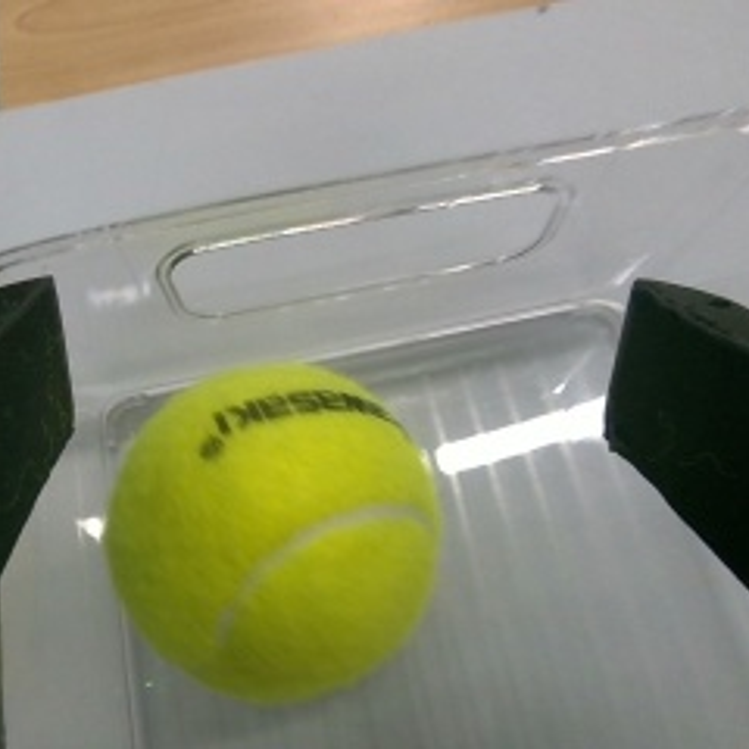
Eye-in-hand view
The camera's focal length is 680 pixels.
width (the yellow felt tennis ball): 0.065 metres.
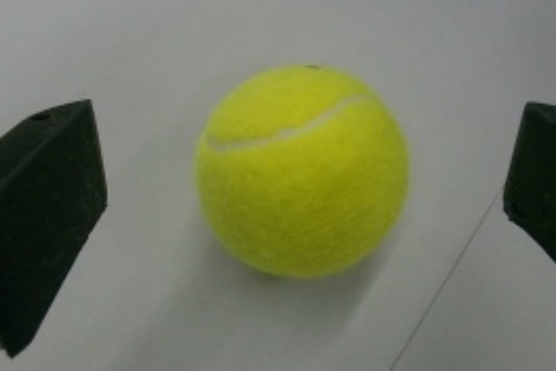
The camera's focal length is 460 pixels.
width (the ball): 0.061 metres.
